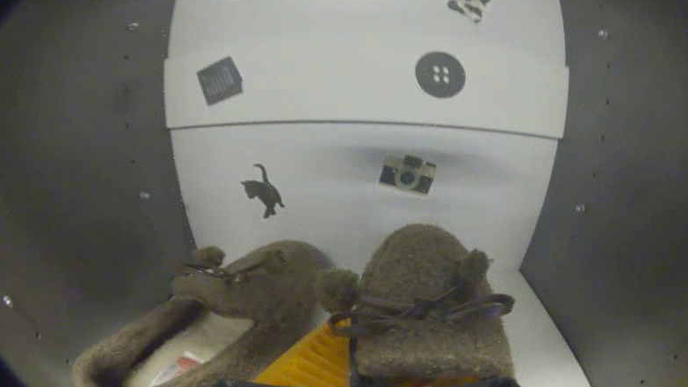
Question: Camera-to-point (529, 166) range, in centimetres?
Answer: approximately 20.0 centimeters

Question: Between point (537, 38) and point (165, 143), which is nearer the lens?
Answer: point (537, 38)

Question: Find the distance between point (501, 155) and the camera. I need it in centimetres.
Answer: approximately 19.9 centimeters

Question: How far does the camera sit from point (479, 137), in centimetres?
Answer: approximately 19.6 centimeters

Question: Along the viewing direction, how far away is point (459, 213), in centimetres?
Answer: approximately 22.3 centimeters

